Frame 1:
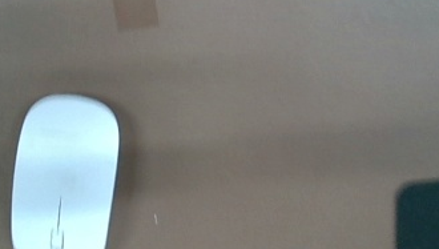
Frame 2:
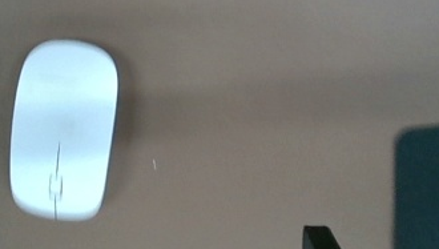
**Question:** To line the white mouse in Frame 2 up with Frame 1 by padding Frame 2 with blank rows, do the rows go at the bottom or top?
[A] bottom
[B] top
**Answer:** B

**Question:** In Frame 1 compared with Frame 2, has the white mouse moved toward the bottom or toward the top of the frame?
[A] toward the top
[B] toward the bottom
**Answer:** B

